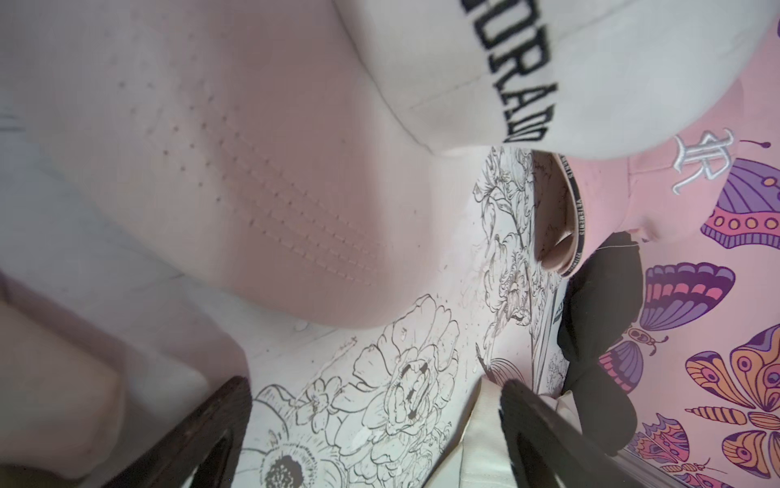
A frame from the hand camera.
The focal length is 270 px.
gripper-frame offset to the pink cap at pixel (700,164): 0.247 meters to the right, then 0.041 meters up, then 0.147 meters forward
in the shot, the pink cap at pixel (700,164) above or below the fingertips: above
